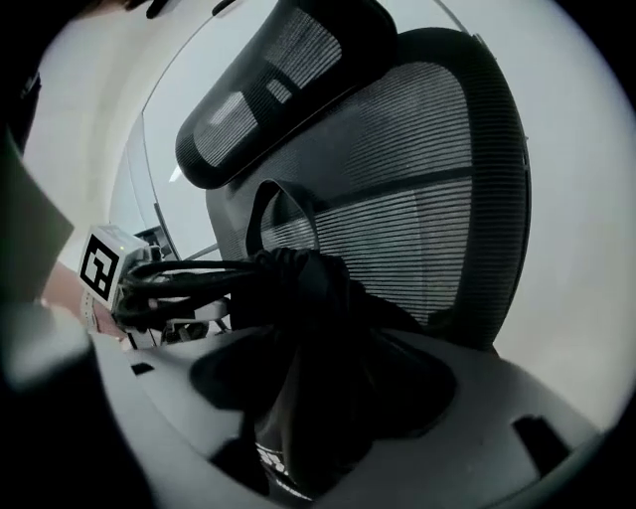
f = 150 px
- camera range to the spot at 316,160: 16.4 cm.
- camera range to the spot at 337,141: 14.4 cm.
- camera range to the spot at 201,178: 22.2 cm.
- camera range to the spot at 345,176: 15.2 cm.
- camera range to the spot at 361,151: 13.6 cm.
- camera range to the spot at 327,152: 15.4 cm.
